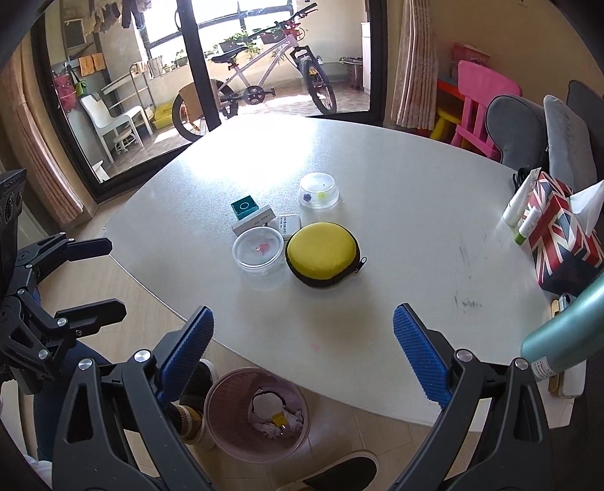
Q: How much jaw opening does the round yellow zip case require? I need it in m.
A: Around 0.075 m
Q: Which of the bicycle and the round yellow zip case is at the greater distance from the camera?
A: The bicycle
